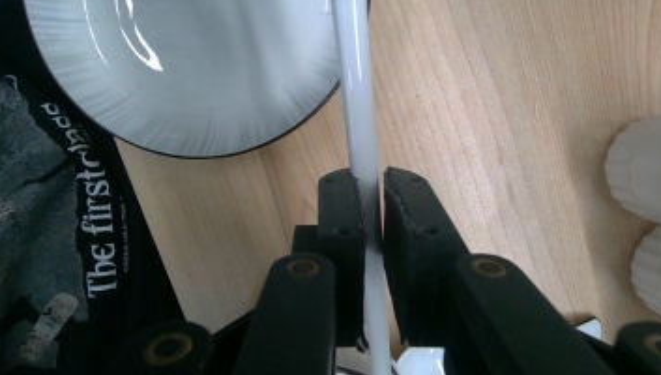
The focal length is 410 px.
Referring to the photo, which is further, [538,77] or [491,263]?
[538,77]

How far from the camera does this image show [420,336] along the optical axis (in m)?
0.080

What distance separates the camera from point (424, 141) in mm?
244

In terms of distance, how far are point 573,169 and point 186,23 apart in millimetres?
244

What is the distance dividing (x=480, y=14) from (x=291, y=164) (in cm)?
14.2

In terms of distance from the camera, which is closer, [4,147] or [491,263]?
[491,263]

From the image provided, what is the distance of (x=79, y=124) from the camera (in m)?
0.281

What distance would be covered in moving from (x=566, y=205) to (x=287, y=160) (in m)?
0.172

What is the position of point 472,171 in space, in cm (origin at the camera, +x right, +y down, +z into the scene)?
(8.6, -1.0, 24.5)

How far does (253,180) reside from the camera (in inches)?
9.90

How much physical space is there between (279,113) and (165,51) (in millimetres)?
80

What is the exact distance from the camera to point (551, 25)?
233 mm

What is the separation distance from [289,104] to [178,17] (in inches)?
3.31

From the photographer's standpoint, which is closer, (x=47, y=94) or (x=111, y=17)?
(x=111, y=17)

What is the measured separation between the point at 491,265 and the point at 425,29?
0.651 ft

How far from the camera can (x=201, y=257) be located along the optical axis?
25.9 centimetres

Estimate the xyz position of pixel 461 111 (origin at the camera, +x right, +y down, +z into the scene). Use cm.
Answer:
(7.8, -4.5, 24.1)

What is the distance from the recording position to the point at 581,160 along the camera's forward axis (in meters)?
0.241

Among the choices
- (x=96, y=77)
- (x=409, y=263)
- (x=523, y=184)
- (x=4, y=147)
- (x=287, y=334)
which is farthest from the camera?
(x=4, y=147)

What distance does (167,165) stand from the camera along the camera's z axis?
253 millimetres

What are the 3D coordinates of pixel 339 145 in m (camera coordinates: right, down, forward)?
(0.006, -0.026, 0.247)

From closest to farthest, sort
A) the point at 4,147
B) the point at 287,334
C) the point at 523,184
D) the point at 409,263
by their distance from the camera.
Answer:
the point at 287,334, the point at 409,263, the point at 523,184, the point at 4,147

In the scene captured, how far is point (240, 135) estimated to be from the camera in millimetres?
219
